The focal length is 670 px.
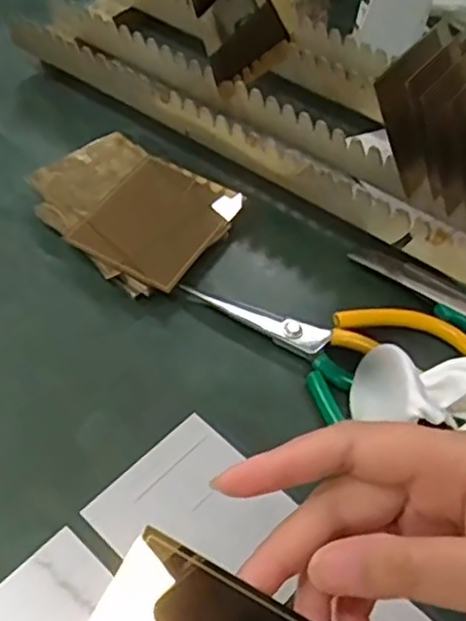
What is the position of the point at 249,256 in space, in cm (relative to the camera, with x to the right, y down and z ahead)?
(1.1, -3.5, 44.2)

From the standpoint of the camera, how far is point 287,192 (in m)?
0.457

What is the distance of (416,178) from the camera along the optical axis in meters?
0.421

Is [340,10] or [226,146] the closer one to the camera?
[226,146]

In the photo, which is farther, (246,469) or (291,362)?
(291,362)

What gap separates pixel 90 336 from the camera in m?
0.396

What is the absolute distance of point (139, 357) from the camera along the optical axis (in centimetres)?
38.5

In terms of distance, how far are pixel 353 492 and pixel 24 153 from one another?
360 mm

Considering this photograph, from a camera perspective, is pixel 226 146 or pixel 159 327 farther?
pixel 226 146

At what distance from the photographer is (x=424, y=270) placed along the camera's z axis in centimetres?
42.4

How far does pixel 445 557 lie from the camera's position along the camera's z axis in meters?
0.205

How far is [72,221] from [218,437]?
170 mm

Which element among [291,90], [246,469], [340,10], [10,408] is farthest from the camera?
[340,10]

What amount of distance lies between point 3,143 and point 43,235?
0.102 m

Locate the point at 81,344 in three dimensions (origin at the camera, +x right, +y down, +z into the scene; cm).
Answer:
(-9.0, 2.0, 39.3)

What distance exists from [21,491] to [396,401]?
192 mm

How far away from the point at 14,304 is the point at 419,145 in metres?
0.263

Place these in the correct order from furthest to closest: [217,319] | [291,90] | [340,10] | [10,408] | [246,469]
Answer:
1. [340,10]
2. [291,90]
3. [217,319]
4. [10,408]
5. [246,469]

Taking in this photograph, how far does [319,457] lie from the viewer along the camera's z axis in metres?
0.226

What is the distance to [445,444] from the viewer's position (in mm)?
219

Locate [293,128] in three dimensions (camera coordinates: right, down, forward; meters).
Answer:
(0.043, -0.129, 0.474)

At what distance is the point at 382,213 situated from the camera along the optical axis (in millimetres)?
417

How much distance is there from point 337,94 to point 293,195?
0.369ft
